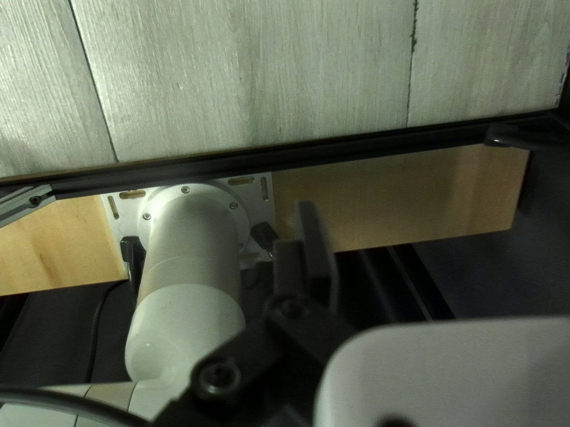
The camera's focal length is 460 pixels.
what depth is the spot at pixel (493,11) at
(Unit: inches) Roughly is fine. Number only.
17

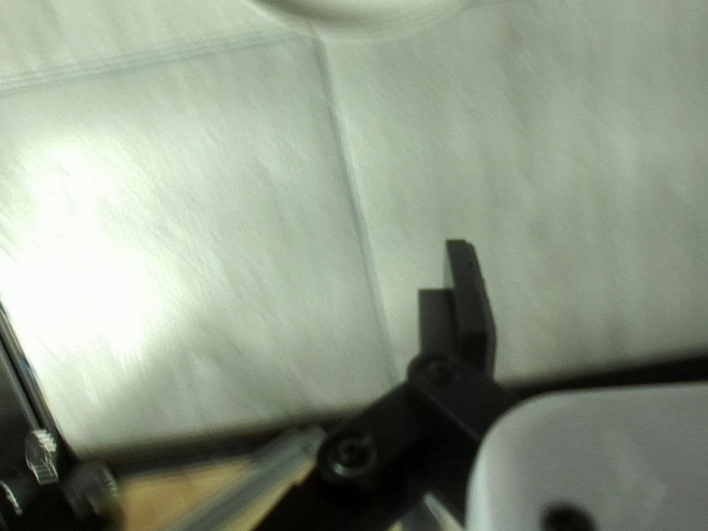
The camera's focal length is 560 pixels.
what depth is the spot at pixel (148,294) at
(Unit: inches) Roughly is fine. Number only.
20

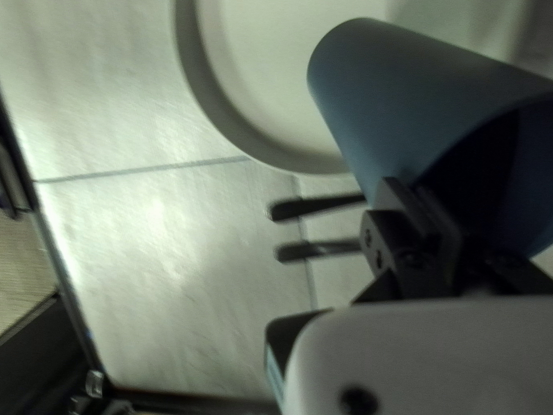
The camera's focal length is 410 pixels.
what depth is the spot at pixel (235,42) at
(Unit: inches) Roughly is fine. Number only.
13

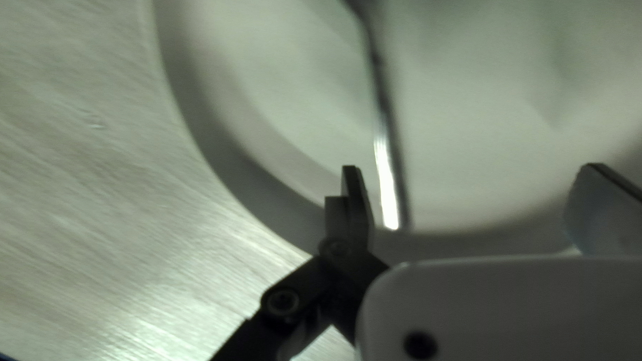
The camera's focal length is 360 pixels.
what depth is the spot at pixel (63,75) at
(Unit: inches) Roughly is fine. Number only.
7

